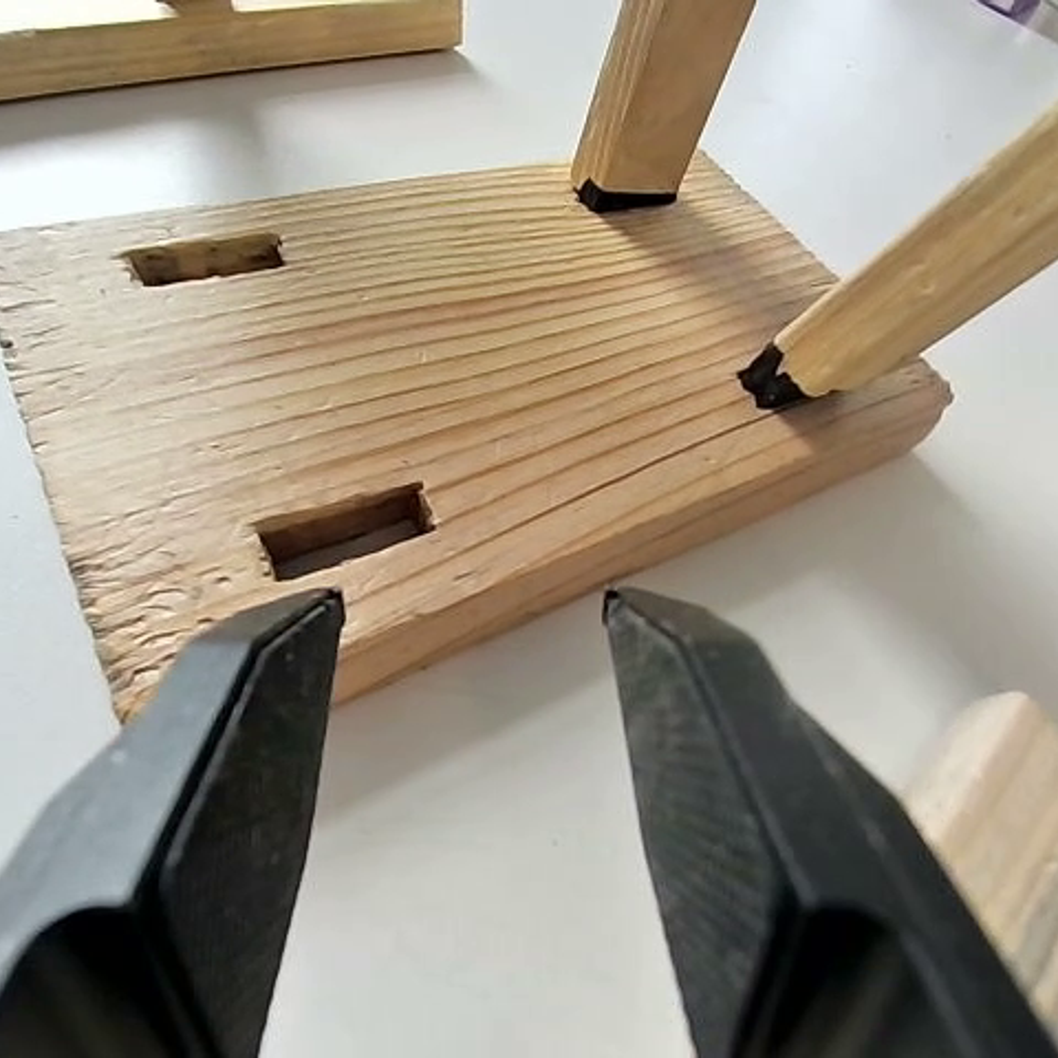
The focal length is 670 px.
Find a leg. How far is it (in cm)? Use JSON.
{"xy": [675, 45], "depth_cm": 18.3}
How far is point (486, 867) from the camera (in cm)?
13.2
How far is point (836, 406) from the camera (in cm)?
18.4
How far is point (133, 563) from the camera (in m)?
0.12
